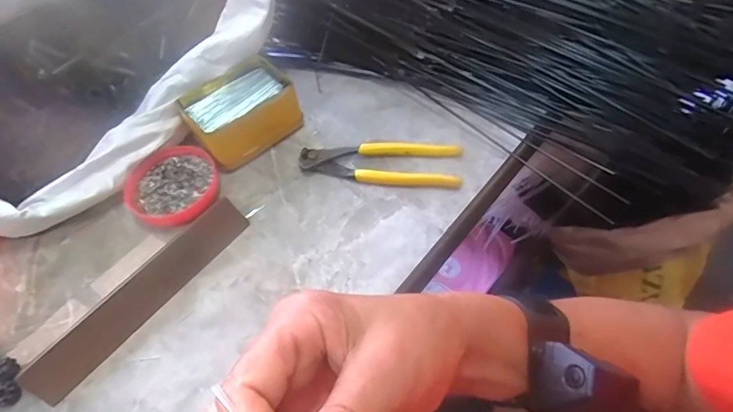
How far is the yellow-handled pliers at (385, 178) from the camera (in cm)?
48.7
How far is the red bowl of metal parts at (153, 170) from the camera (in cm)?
48.7
